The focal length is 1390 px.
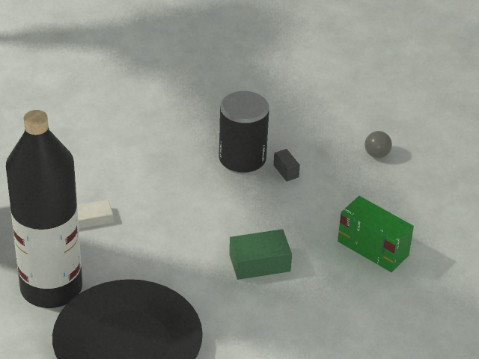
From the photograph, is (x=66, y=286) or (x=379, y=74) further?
(x=379, y=74)

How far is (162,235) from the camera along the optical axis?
204.0 centimetres

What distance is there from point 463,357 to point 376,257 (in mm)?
202

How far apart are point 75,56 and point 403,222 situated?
2.230 feet

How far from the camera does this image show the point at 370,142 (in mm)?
2152

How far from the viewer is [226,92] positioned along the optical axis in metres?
2.285

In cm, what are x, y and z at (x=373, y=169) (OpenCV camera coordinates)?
(20.8, -1.6, 215.8)

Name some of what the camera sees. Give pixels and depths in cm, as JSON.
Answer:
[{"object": "block", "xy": [94, 214], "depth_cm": 204.2}]

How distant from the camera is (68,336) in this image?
1876mm

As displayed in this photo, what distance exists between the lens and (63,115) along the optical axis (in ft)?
7.318

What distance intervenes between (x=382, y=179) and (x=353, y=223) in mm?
172

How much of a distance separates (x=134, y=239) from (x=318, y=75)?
48.6 cm

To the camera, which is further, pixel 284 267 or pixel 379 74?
pixel 379 74

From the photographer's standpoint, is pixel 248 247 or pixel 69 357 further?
pixel 248 247

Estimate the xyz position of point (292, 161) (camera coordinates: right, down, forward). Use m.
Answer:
(0.081, -0.027, 2.124)

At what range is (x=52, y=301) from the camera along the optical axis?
192.1 centimetres

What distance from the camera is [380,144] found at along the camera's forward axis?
2148 mm

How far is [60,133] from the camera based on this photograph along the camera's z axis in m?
2.199
